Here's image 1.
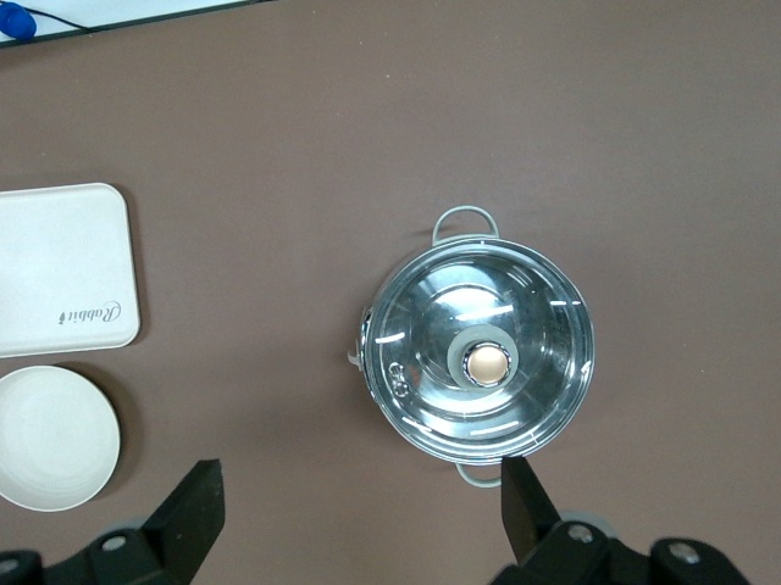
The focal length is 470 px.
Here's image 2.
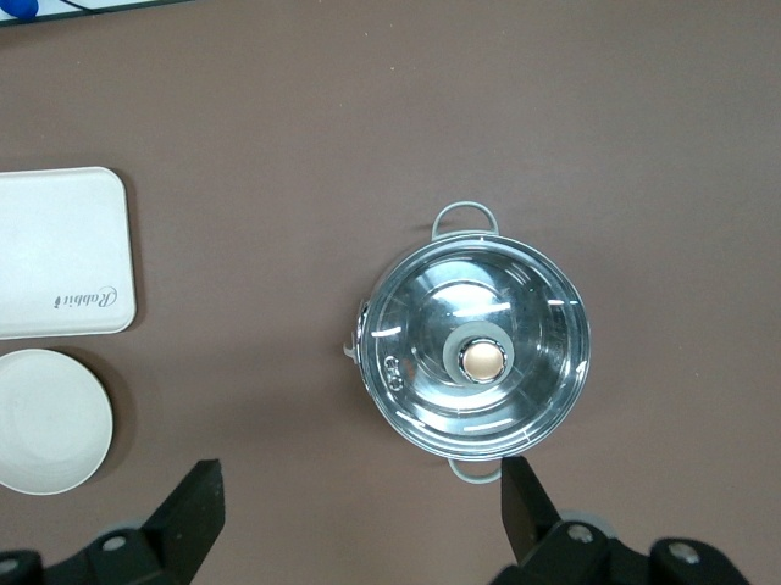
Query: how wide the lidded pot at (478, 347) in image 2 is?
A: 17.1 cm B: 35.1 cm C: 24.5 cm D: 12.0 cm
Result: C: 24.5 cm
